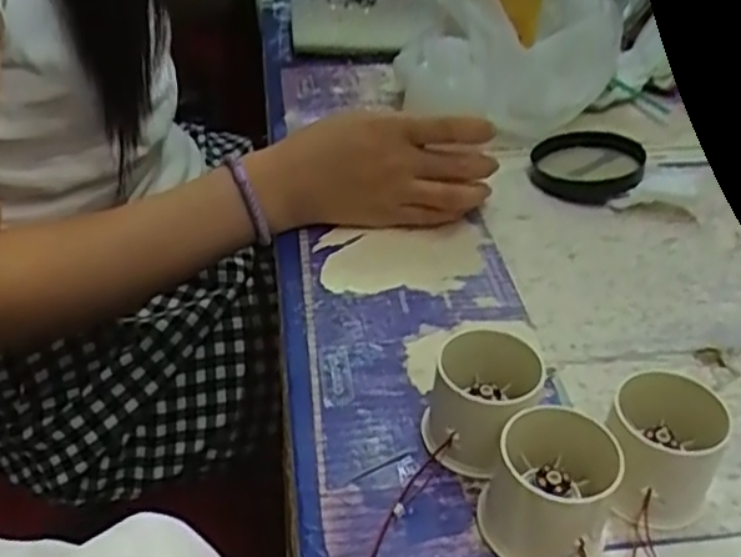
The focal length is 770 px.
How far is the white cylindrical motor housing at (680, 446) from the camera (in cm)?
35.5
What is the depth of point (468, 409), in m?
0.35
